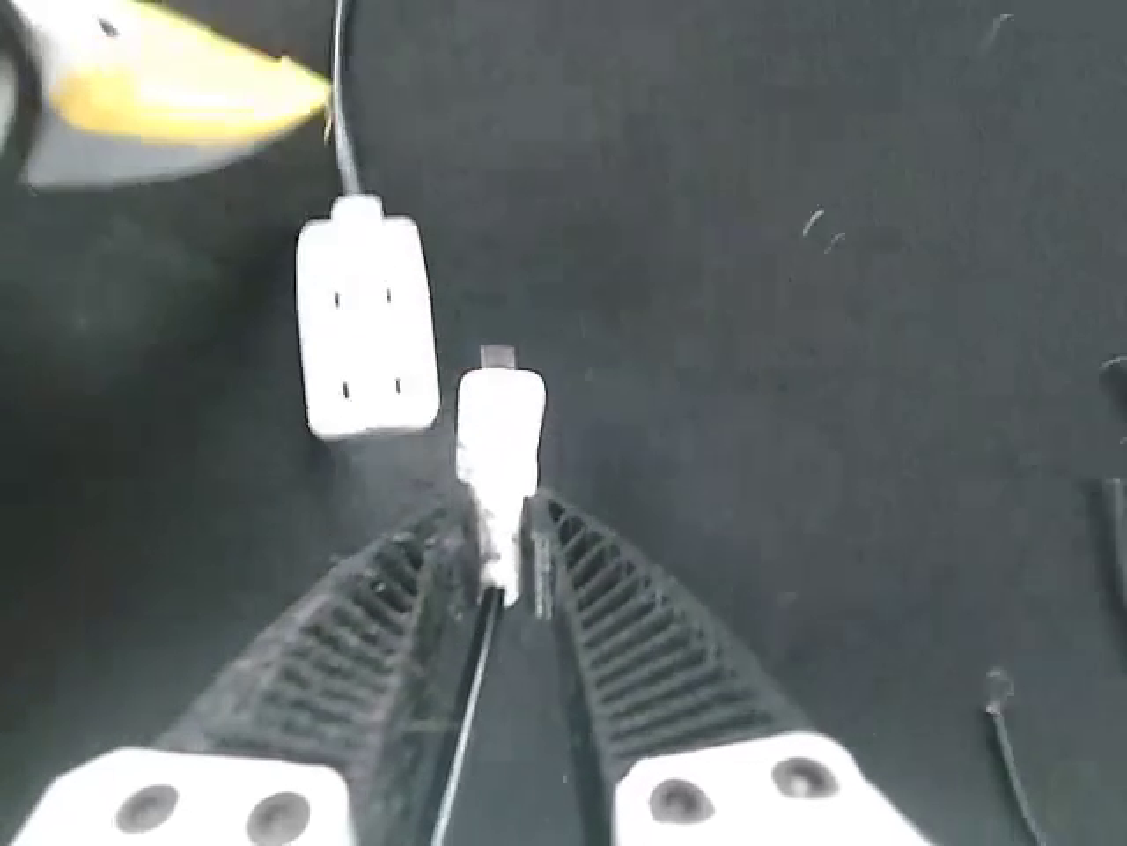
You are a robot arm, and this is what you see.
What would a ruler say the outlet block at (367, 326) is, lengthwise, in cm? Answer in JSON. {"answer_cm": 6.0}
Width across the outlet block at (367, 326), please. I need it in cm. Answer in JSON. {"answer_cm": 3.0}
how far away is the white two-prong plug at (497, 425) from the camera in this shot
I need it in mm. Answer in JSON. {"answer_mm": 132}
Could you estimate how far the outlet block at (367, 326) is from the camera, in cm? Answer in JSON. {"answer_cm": 18.6}
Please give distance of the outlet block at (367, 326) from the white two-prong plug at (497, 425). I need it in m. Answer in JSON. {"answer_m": 0.068}
